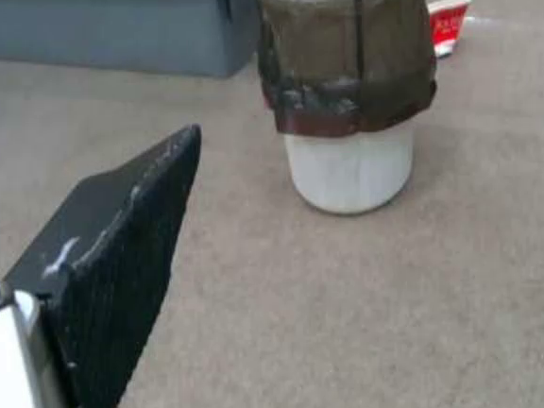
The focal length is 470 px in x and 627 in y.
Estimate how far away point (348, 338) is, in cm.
51.3
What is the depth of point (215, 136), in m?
0.857
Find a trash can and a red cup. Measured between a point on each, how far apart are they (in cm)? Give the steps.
Trash can: at (347, 63), depth ~ 55.5 cm
Red cup: at (448, 11), depth ~ 100.4 cm
Offset across the image ~ 26.6 cm
Depth offset = 100.4 - 55.5 = 44.9 cm
Total distance = sqrt(offset across the image**2 + depth offset**2) = sqrt(26.6**2 + 44.9**2) = 52.2 cm
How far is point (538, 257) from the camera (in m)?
0.574
